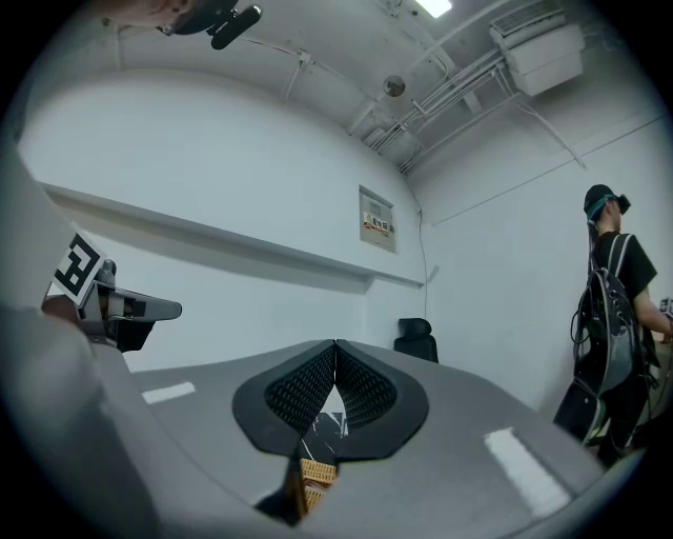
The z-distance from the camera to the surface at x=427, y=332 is 113.5 cm.
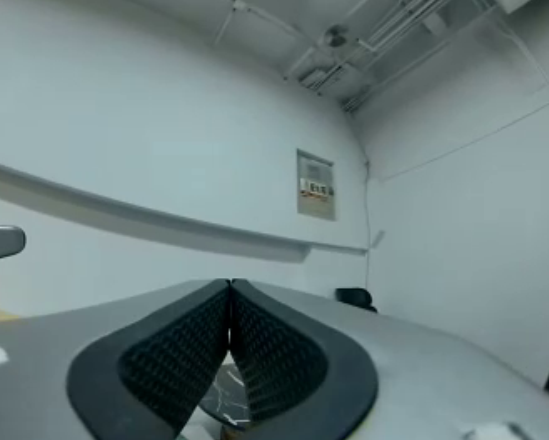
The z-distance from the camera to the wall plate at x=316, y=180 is 212.1 cm.
